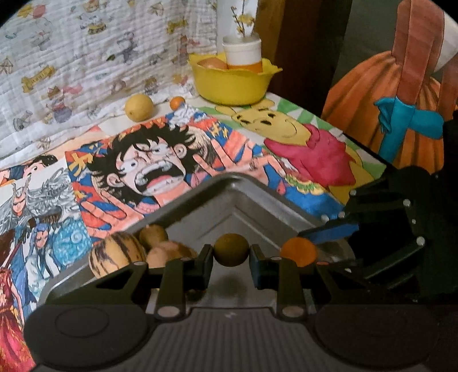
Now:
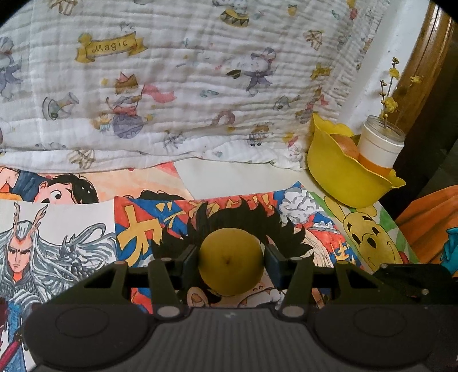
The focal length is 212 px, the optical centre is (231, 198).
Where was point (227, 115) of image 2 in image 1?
[119, 83]
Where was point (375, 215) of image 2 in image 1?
[272, 105]
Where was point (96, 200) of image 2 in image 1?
[56, 160]
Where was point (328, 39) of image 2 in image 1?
[168, 4]
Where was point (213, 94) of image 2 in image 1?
[104, 75]
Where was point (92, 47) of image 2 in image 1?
[29, 82]
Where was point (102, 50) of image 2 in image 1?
[35, 81]
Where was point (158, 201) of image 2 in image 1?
[90, 145]
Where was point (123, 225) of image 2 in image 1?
[71, 161]
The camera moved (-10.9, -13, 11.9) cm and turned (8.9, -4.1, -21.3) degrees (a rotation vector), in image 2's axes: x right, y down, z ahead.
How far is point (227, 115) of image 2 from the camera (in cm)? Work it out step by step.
In image 1: (119, 83)
Lens distortion: too large to triangulate
Depth by eye ≈ 28.0 cm
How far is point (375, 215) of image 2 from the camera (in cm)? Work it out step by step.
In image 1: (272, 105)
Lens distortion: too large to triangulate
Depth by eye ≈ 37.1 cm
